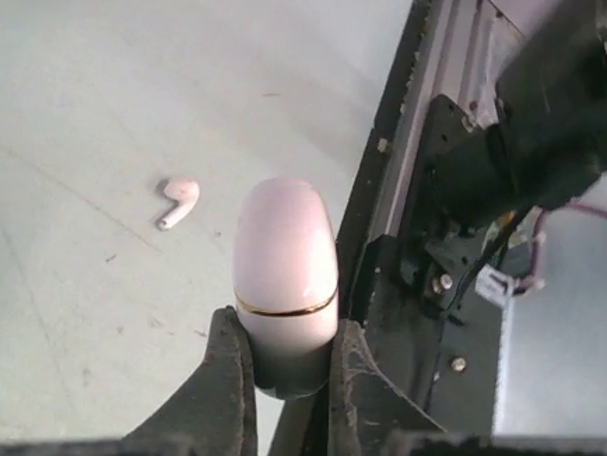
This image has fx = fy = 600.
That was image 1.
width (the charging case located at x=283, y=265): 21mm
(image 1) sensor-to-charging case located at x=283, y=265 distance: 120mm
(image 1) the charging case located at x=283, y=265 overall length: 48mm
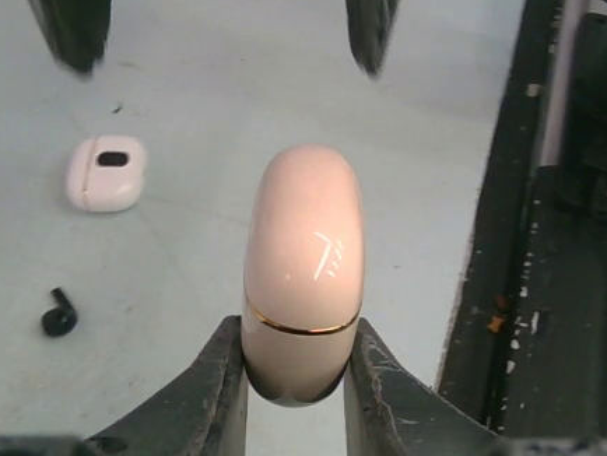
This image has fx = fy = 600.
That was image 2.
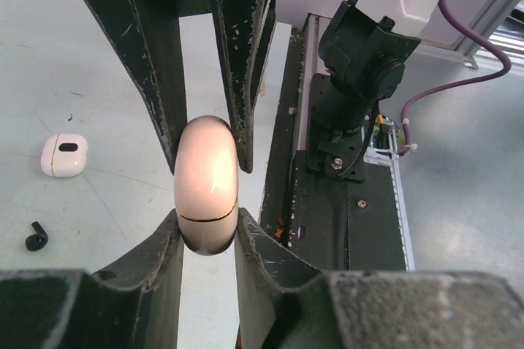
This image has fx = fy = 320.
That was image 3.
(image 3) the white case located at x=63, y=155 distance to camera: 325mm
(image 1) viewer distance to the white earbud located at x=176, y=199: 321mm
